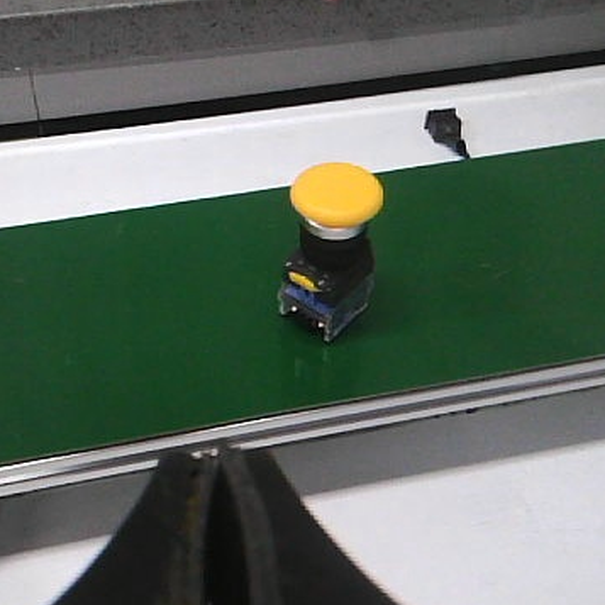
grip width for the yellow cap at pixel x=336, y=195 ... 0.036 m
